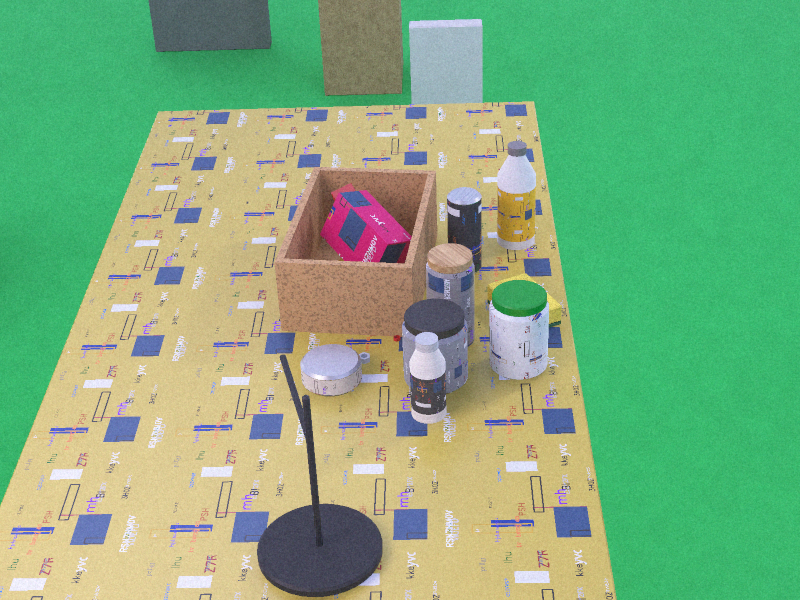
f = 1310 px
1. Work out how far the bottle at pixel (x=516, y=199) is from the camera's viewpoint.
The bottle at pixel (x=516, y=199) sits 2.08 meters from the camera.
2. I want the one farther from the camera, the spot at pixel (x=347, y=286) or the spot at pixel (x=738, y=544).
From the camera's viewpoint, the farther of the spot at pixel (x=347, y=286) and the spot at pixel (x=738, y=544) is the spot at pixel (x=738, y=544).
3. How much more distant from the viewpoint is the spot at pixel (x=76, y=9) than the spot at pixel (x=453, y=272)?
Behind the spot at pixel (x=453, y=272), at a greater camera distance, sits the spot at pixel (x=76, y=9), by 3.87 meters.
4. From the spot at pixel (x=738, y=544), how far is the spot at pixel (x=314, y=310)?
Measured in 3D, the distance from the spot at pixel (x=738, y=544) to the spot at pixel (x=314, y=310) is 1.32 meters.
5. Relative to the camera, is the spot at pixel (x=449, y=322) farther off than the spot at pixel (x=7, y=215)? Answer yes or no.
No
